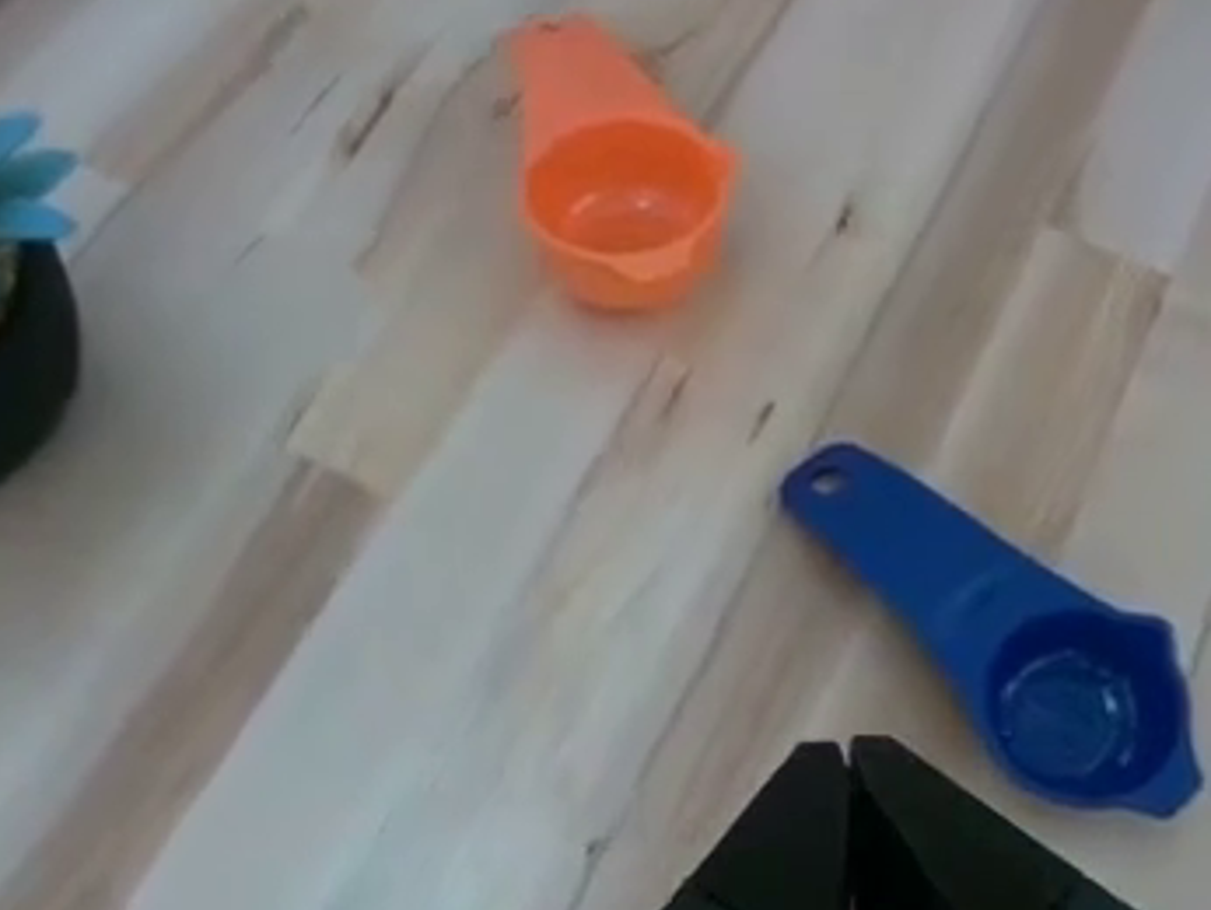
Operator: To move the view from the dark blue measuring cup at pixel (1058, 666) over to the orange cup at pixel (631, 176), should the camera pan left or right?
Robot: Left.
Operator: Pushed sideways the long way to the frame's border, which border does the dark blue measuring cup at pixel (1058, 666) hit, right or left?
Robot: Left.
